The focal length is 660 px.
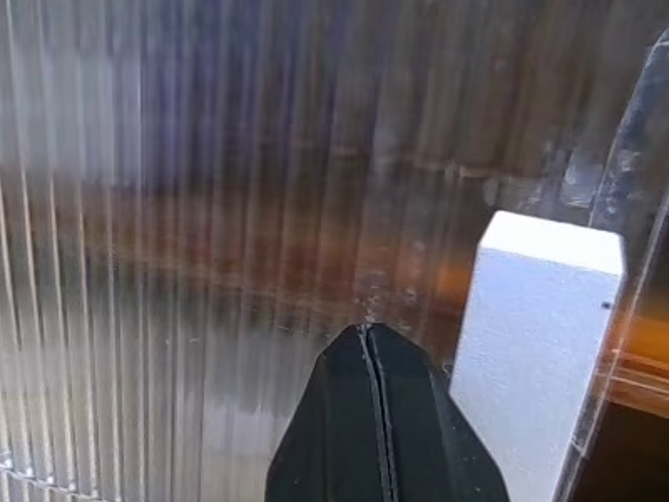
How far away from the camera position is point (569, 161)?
0.384ft

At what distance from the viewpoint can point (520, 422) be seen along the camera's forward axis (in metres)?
0.09

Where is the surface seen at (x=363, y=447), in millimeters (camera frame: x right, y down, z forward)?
(3, 23, 76)

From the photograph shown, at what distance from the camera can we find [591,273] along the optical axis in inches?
3.48

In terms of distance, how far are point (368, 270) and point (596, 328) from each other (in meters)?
0.06

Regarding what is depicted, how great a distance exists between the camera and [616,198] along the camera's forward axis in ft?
0.37

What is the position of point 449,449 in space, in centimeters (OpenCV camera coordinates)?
(1.4, 2.4, 7.8)

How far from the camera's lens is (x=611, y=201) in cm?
11.5

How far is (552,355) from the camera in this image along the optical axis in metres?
0.09

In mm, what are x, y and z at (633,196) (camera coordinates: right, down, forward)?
(50, -9, 113)

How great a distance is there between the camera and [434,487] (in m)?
0.07

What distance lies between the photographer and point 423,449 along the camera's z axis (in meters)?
0.08

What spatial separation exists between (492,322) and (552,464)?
0.02m

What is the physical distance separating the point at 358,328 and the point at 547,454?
0.04 meters

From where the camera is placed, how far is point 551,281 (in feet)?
0.29
